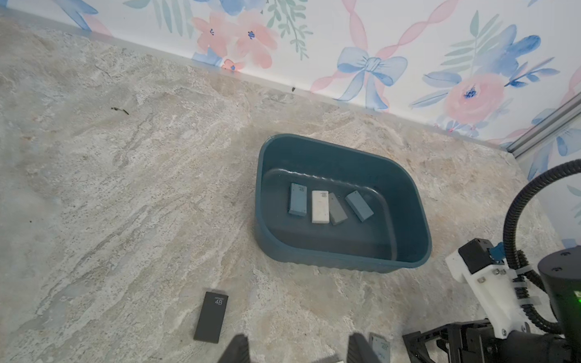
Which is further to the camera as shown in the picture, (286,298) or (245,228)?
(245,228)

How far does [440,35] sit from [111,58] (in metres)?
0.564

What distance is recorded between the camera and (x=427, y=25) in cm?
49.3

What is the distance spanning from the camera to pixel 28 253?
0.278 meters

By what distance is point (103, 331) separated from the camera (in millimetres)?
264

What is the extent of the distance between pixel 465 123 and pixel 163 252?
0.720 meters

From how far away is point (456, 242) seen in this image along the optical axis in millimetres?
472

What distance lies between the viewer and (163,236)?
32.5 cm

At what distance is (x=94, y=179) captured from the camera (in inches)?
13.19

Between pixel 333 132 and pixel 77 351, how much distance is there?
44.4 cm

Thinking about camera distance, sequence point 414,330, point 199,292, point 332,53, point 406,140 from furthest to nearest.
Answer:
point 406,140 > point 332,53 > point 414,330 > point 199,292

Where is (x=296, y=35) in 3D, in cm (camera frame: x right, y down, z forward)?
(1.2, -24.4, 49.9)

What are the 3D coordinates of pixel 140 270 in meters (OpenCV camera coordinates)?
(-0.160, 0.090, 0.299)

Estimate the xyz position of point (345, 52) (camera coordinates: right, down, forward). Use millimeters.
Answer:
(107, -228, 527)

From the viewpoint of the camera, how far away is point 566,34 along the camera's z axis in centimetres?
51.0

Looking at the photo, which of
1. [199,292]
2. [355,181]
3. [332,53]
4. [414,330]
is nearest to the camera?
[199,292]

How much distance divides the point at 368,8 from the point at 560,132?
0.586 meters

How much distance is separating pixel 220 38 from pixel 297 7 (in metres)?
0.142

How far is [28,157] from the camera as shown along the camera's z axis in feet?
1.068

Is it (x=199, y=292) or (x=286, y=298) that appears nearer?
(x=199, y=292)

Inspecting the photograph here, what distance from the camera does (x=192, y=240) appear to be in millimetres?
333

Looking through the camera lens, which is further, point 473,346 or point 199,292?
point 199,292

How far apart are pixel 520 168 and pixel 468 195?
0.845 feet
